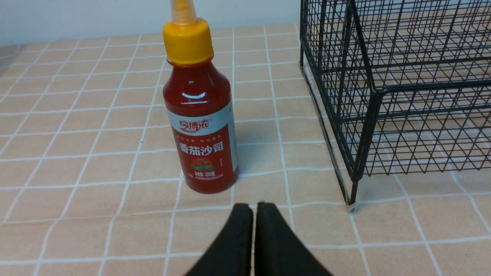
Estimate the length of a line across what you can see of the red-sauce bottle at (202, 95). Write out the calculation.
Actual size: about 5.0 cm
Opposite edges: (164, 99), (230, 93)
Size in the image = sqrt((230 - 164)^2 + (99 - 93)^2) = 66 px
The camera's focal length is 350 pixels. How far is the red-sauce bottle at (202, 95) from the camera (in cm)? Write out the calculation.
Distance = focal length * actual size / size in the image = 350 * 5.0 / 66 = 26.5 cm
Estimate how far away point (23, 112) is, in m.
0.42
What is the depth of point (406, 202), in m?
0.29
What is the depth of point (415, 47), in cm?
48.3
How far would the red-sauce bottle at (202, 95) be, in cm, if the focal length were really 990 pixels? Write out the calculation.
Distance = focal length * actual size / size in the image = 990 * 5.0 / 66 = 75.0 cm
